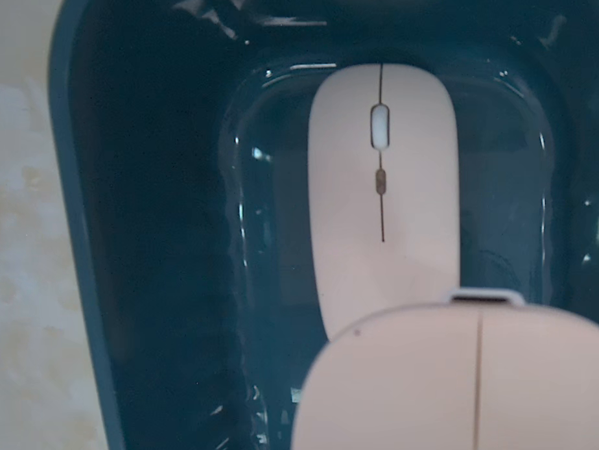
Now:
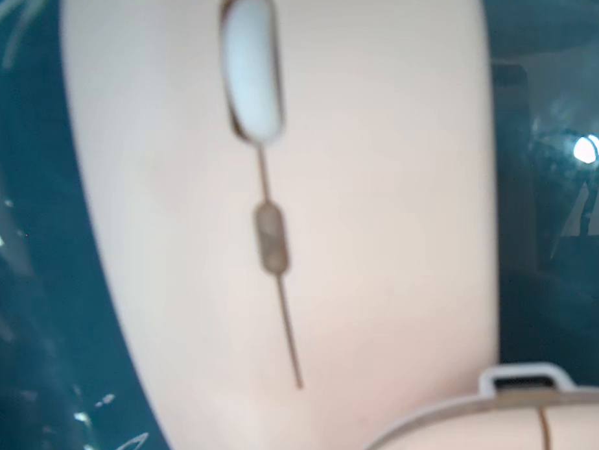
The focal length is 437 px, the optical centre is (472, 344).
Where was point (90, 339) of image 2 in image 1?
[260, 231]
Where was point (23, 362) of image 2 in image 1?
[228, 238]
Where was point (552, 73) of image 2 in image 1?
[481, 122]
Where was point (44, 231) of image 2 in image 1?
[252, 176]
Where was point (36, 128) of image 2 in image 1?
[262, 131]
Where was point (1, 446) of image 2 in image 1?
[213, 276]
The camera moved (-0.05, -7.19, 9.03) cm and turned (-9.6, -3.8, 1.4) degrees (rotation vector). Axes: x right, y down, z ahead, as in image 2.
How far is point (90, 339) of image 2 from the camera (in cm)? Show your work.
In image 1: (260, 231)
Lens distortion: small, but non-square pixels can throw off triangulation
Depth by eye ≈ 8.9 cm
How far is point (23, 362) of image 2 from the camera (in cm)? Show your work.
In image 1: (228, 238)
Lens distortion: small, but non-square pixels can throw off triangulation
Depth by eye ≈ 8.7 cm
